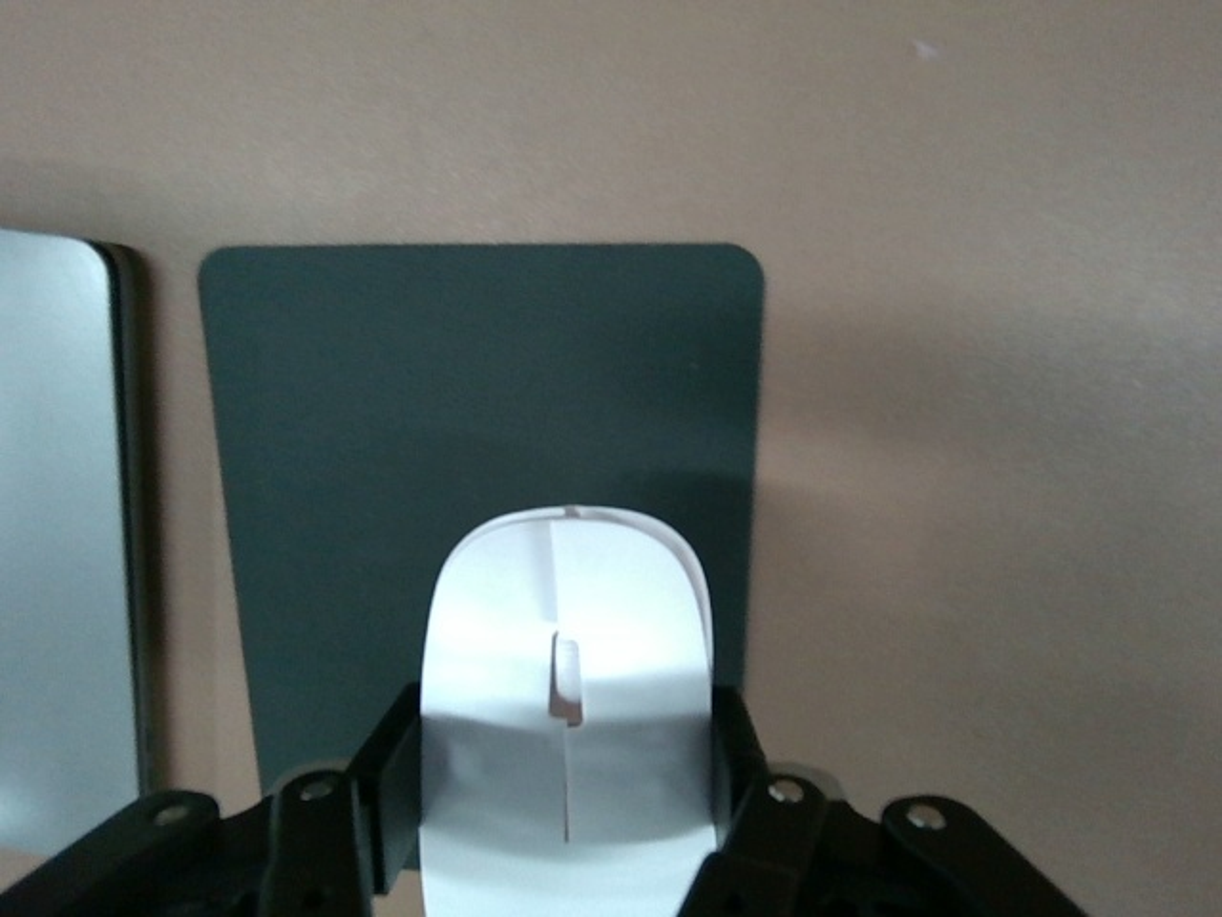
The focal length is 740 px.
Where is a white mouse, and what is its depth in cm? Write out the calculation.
Position in the image: (566, 679)
Edges: (423, 713), (709, 710)
Apparent size = √((709 − 423)² + (713 − 710)²) = 286 px
Real size ≈ 5.2 cm
Distance = focal length × real size / apparent size = 740 × 5.2 / 286 = 13.5 cm
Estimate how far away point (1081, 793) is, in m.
0.222
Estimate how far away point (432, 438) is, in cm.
21.7
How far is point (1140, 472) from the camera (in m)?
0.199
